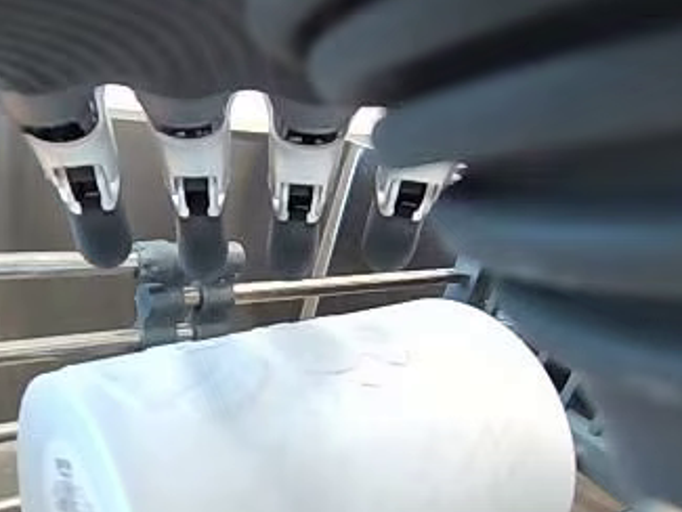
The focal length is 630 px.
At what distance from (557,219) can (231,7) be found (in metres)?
0.04

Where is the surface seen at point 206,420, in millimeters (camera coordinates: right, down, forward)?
(-22, 27, 104)

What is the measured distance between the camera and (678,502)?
7.0 centimetres

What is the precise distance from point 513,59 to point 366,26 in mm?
14

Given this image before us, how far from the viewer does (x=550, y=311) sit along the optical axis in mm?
73

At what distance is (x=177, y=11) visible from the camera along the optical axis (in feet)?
0.23

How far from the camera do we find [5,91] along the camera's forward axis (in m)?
0.09

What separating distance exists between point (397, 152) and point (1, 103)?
0.206 ft

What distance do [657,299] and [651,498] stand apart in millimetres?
24

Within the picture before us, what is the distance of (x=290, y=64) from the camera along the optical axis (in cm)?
7.5

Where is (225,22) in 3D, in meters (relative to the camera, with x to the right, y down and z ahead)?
(-0.013, -0.027, 0.072)

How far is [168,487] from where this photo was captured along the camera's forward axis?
0.308 ft

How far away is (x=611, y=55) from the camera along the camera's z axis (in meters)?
0.05

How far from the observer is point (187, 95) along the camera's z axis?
87 millimetres
